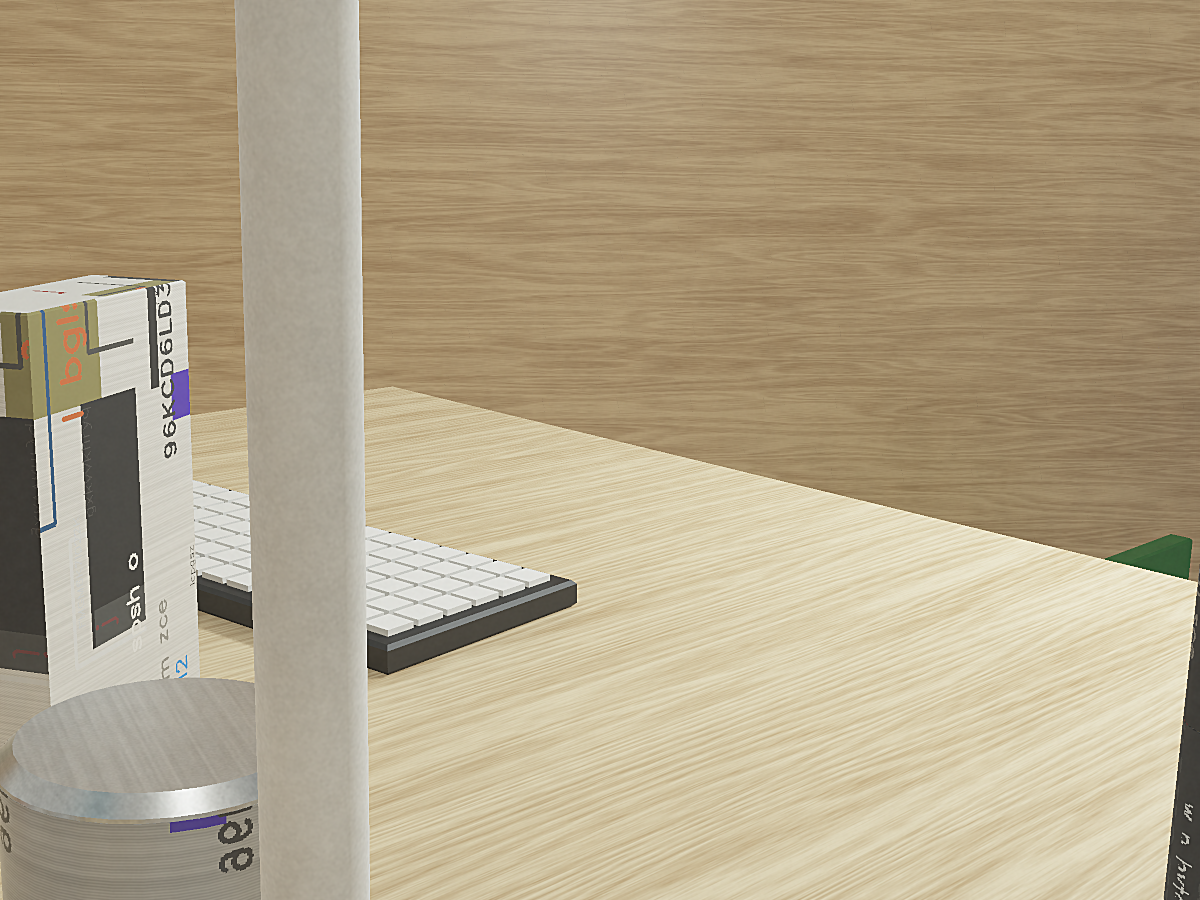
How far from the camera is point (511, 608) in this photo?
0.760 metres

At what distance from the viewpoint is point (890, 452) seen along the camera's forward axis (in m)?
3.405

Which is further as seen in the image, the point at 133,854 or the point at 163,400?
the point at 163,400

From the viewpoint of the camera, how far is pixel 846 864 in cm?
54.1

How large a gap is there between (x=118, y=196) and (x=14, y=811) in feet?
9.567

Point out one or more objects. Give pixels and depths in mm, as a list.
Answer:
- box [94,491]: 543 mm

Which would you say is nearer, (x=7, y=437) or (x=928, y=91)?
(x=7, y=437)

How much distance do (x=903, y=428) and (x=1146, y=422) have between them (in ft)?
1.776

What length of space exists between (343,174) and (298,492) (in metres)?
0.040

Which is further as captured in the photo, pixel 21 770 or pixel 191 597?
pixel 191 597

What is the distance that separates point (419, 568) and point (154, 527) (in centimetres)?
23.5

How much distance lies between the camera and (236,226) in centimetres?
312.7

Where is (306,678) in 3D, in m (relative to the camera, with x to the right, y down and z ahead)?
(-0.038, 0.029, 0.206)

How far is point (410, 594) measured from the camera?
29.91 inches

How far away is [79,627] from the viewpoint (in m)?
0.541

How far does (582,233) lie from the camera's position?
3.217 meters

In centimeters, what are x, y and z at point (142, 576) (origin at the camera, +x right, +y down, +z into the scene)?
(-16.4, 4.5, 57.6)

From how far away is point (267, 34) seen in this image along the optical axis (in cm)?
18.9
